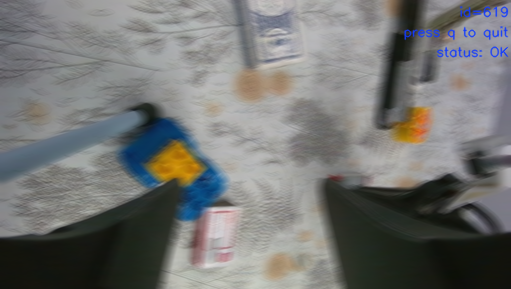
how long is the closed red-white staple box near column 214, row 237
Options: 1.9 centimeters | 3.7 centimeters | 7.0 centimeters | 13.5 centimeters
7.0 centimeters
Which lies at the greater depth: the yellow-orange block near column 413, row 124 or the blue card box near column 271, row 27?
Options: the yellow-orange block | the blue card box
the yellow-orange block
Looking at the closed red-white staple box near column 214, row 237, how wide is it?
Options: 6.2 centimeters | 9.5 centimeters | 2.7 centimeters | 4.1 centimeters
4.1 centimeters
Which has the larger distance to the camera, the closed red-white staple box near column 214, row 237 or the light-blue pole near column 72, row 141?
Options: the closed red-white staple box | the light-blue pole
the closed red-white staple box
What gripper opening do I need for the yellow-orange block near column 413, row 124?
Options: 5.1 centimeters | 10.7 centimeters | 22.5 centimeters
5.1 centimeters
